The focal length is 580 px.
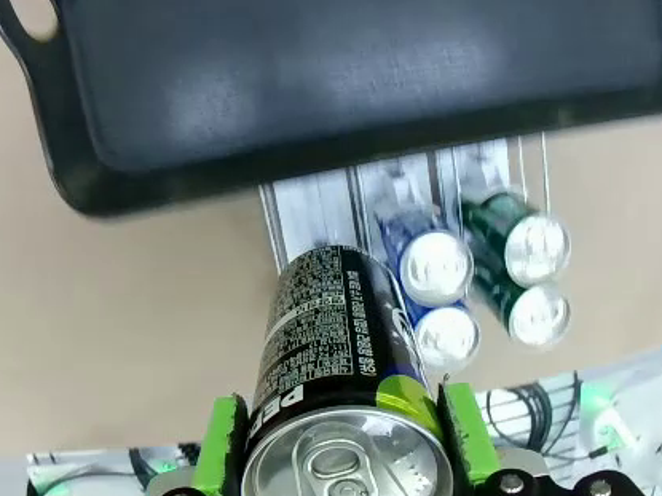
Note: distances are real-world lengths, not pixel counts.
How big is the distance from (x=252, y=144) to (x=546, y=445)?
2.323 feet

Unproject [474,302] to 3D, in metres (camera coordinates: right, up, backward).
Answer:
(0.143, -0.054, -0.562)

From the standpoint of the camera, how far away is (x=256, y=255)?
528 mm

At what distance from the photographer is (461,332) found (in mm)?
407

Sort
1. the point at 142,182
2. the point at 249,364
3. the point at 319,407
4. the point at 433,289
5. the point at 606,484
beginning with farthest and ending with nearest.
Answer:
the point at 249,364
the point at 433,289
the point at 142,182
the point at 319,407
the point at 606,484

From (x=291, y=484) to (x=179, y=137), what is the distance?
0.222 meters

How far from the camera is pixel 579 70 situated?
1.003 ft

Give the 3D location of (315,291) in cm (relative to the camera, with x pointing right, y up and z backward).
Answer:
(-0.5, -1.4, -18.3)

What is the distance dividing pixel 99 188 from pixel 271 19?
13.1 cm

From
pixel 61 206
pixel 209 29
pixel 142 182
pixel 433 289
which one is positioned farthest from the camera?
pixel 61 206

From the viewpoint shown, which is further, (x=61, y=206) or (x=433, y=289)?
(x=61, y=206)

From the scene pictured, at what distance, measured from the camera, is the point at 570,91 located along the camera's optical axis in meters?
0.309

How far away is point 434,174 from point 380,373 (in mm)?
397

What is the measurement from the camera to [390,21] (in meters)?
0.290

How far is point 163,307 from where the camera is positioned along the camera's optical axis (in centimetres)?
53.5

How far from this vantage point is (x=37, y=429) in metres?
0.567

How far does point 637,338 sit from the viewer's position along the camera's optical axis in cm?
59.7

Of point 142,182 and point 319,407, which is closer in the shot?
point 319,407

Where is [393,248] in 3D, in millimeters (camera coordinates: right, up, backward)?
(45, 0, -415)

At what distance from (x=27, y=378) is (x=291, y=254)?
31.7 centimetres

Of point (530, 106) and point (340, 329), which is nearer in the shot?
point (340, 329)

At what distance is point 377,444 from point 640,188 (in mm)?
534

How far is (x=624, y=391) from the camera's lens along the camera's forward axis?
0.771 m
